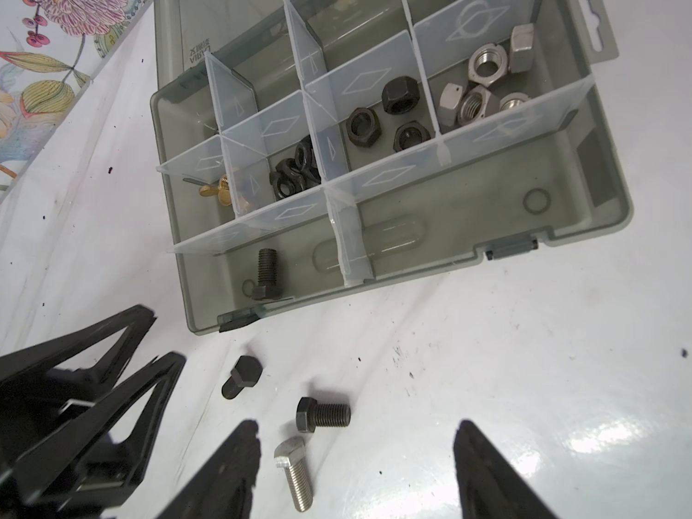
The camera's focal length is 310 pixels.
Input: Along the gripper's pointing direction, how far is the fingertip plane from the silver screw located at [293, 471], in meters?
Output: 0.094 meters.
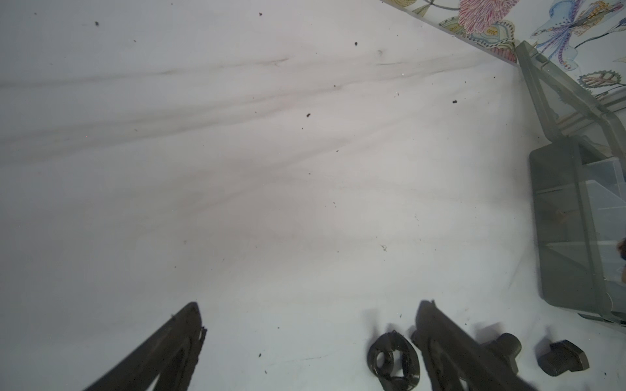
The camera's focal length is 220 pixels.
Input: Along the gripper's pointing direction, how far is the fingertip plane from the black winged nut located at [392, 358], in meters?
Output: 0.030 meters.
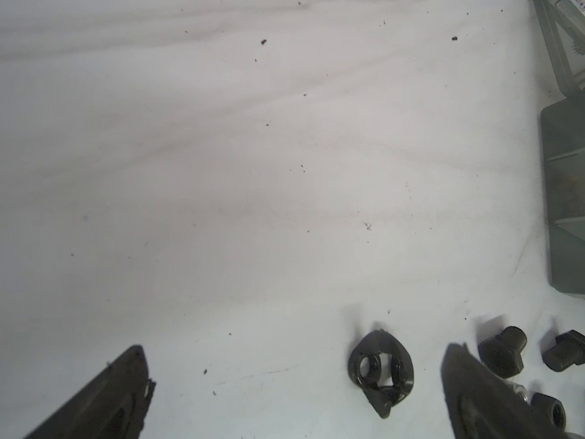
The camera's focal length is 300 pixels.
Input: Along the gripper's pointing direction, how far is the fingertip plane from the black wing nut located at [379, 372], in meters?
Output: 0.048 meters.
